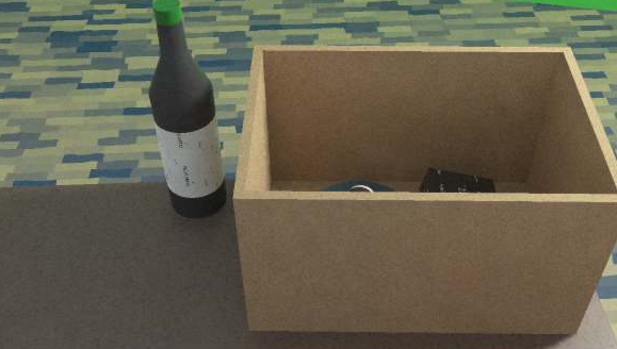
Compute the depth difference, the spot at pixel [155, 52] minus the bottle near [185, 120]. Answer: Around 1963 millimeters, I think.
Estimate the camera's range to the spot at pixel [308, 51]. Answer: Close to 872 millimeters.
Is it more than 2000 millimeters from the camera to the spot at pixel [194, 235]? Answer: no
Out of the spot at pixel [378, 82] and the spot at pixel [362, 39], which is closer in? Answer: The spot at pixel [378, 82] sits closer.
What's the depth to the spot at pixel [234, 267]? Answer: Somewhere near 912 millimeters.
